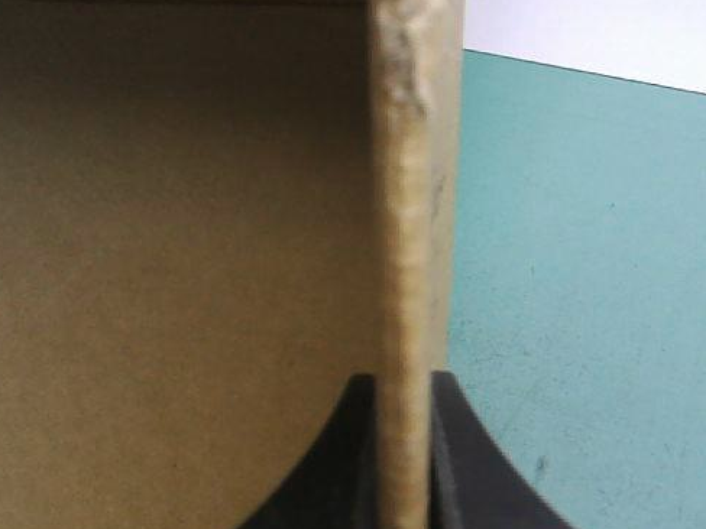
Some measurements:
<question>Let me know the depth of the spot at (x=371, y=489). Answer in a sentence.</question>
<answer>Relative to the camera, the spot at (x=371, y=489) sits at a depth of 85 mm.</answer>
<question>Let me know the depth of the spot at (x=495, y=285). Answer in a sentence.</question>
<answer>Relative to the camera, the spot at (x=495, y=285) sits at a depth of 534 mm.</answer>
<question>Let me know the depth of the spot at (x=365, y=412). Answer in a sentence.</question>
<answer>Relative to the camera, the spot at (x=365, y=412) sits at a depth of 103 mm.</answer>
<question>Let me know the depth of the spot at (x=651, y=158). Answer in a sentence.</question>
<answer>Relative to the camera, the spot at (x=651, y=158) sits at a depth of 574 mm.</answer>
<question>Let me know the depth of the spot at (x=466, y=416). Answer in a sentence.</question>
<answer>Relative to the camera, the spot at (x=466, y=416) sits at a depth of 103 mm.</answer>
<question>Let me know the depth of the spot at (x=524, y=7). Answer in a sentence.</question>
<answer>Relative to the camera, the spot at (x=524, y=7) sits at a depth of 644 mm.</answer>
